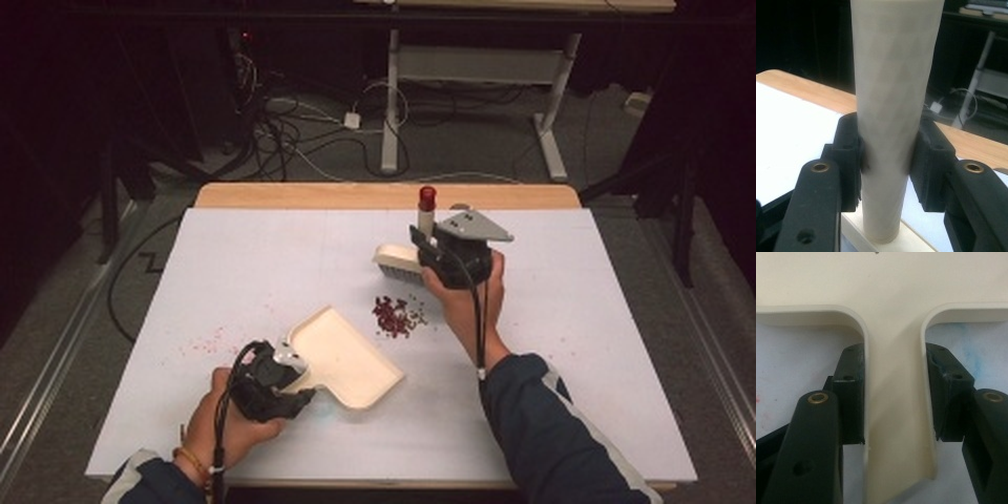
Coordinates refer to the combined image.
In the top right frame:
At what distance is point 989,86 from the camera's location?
1.48 meters

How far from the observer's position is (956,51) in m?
1.48

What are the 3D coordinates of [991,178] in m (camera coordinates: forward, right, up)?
(0.069, 0.032, -0.016)

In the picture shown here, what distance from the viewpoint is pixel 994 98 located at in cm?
172.2

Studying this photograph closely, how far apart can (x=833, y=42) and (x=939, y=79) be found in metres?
0.78

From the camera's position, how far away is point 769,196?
238 millimetres

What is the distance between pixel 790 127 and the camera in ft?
1.11

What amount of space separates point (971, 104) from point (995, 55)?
31.6 cm

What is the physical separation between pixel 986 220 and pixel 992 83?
5.176 ft

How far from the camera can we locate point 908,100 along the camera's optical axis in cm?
7.5

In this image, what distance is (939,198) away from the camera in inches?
3.32

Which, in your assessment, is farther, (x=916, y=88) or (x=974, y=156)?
(x=974, y=156)

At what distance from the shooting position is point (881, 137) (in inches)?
3.21

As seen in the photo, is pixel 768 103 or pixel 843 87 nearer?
pixel 768 103

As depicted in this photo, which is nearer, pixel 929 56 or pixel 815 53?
pixel 929 56

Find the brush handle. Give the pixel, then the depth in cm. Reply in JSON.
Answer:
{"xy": [895, 95], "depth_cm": 7.2}

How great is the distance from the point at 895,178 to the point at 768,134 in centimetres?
28.3

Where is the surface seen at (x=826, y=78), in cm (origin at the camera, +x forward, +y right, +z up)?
(148.9, -36.7, 31.7)
